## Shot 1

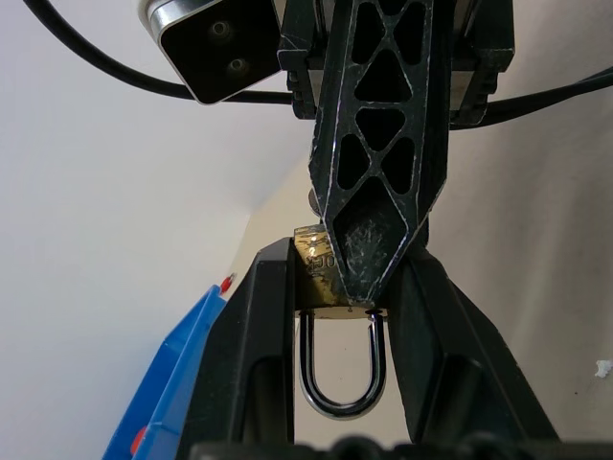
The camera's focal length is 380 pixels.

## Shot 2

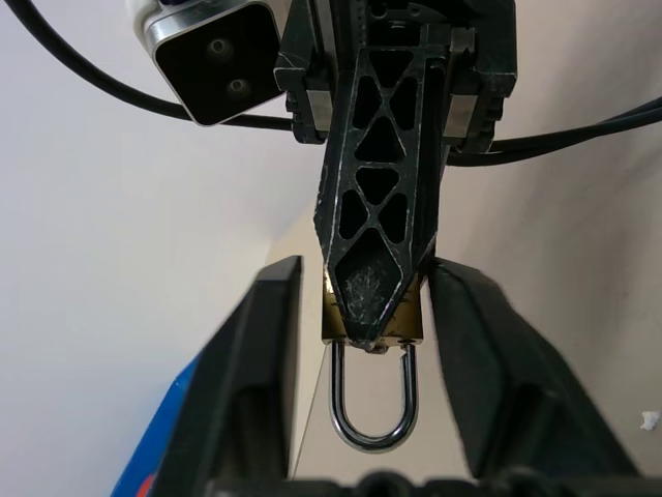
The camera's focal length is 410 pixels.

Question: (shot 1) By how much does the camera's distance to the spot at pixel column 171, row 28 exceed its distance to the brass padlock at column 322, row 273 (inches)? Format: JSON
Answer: {"value_in": 1.4}

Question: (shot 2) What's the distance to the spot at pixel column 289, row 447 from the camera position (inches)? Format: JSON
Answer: {"value_in": 2.8}

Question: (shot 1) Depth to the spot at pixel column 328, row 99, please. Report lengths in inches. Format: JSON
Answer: {"value_in": 3.1}

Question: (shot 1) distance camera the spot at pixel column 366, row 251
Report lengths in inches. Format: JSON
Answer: {"value_in": 3.0}

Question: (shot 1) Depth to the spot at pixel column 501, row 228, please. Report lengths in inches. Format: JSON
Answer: {"value_in": 7.7}

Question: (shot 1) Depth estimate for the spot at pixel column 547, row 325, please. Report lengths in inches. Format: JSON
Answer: {"value_in": 5.8}

